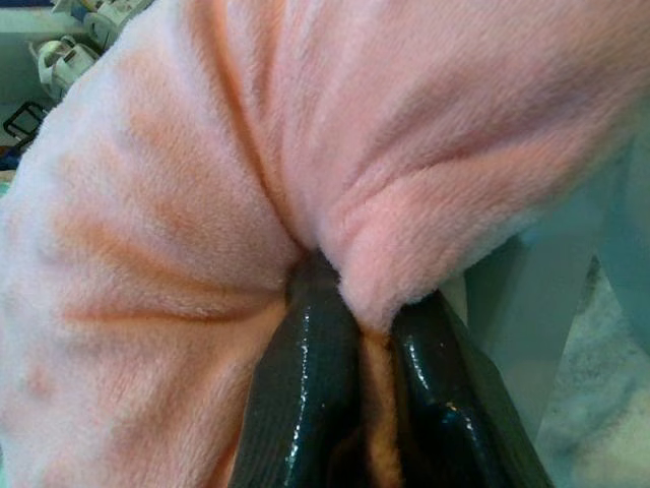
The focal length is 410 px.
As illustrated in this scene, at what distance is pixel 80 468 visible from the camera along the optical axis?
8.1 cm

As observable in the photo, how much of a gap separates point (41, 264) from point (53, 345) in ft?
0.056

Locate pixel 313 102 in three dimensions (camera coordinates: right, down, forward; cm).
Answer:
(-0.2, -2.6, 7.5)

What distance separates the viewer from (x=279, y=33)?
7.7cm

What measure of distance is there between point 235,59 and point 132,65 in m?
0.026

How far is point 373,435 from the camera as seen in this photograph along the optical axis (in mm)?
65

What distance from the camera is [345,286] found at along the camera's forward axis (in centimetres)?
7.0

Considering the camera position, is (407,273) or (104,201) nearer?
(407,273)

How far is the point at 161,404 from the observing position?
78 millimetres

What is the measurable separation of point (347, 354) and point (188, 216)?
0.044 meters

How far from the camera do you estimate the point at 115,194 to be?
86 millimetres

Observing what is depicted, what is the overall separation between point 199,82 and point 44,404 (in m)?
0.075

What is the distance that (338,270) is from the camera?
7.7 cm

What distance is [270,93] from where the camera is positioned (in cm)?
8.1

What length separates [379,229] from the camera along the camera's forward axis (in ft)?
0.213

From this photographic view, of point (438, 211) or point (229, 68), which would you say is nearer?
point (438, 211)

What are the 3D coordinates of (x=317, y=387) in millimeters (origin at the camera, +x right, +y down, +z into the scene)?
(-1, 21, 59)

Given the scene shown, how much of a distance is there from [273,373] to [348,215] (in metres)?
0.029

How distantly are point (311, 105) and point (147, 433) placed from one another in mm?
68

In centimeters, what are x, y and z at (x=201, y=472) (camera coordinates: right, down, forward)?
(-2.3, 4.2, 7.6)

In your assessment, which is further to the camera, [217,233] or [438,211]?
[217,233]
